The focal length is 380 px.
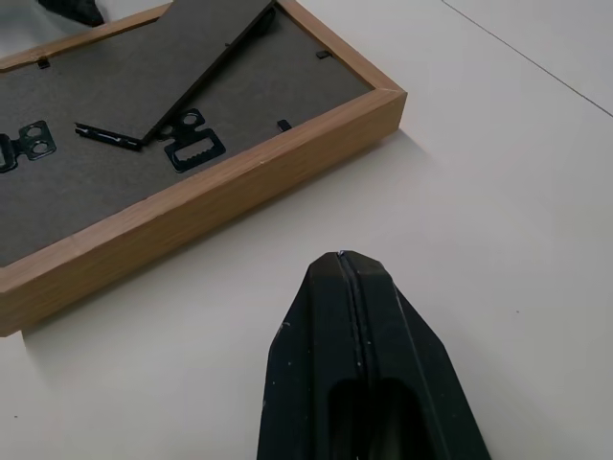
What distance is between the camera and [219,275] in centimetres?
13.7

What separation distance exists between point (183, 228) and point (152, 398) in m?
0.056

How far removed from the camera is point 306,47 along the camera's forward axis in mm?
172

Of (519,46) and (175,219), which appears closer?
(175,219)

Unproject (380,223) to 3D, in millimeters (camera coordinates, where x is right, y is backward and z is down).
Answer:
(31, -148, -2)

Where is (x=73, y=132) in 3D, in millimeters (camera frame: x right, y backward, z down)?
(-89, -146, -38)

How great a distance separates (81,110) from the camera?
14.8cm

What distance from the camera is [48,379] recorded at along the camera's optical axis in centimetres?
11.9

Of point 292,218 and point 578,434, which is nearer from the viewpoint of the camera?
point 578,434

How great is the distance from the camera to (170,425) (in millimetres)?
112

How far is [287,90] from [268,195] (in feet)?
0.149

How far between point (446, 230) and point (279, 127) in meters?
0.076

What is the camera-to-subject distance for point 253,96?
155 millimetres

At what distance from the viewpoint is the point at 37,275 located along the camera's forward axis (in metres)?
0.112

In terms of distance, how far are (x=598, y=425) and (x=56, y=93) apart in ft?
0.750

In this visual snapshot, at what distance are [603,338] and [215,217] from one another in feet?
0.457

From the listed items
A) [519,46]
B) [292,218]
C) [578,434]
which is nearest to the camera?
[578,434]

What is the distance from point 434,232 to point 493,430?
6.8cm

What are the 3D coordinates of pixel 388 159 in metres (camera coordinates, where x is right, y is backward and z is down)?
(0.038, -0.166, -0.031)

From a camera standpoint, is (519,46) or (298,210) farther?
(519,46)

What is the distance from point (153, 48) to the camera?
6.51 inches

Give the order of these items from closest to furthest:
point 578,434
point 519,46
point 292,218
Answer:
point 578,434, point 292,218, point 519,46

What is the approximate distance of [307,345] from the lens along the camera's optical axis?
0.211ft
